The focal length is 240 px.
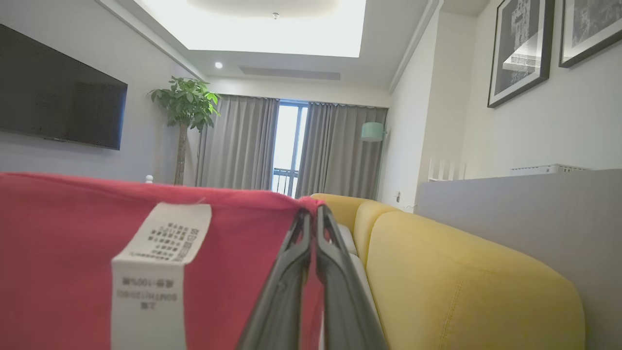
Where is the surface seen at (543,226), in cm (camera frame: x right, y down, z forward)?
(62.1, 8.6, 61.9)

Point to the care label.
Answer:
[156,262]

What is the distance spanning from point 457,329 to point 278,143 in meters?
3.77

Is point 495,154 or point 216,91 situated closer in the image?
point 495,154

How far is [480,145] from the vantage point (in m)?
1.46

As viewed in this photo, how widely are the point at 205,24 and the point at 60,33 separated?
4.493 ft

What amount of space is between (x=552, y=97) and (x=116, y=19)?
3.56m

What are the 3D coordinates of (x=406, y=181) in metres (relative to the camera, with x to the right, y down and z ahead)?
(0.803, -0.107, 2.019)

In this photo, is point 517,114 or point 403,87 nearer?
point 517,114

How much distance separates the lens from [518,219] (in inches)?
28.19

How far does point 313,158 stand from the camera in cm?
376.1

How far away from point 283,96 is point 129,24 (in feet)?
6.54

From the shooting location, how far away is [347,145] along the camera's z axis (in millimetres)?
3694

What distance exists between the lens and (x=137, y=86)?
8.780ft

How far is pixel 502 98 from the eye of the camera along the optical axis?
48.99 inches

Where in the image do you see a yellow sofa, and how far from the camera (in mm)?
(461, 272), 497 mm

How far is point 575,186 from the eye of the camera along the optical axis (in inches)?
21.25

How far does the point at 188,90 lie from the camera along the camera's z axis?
9.856 ft

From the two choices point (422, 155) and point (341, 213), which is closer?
point (422, 155)
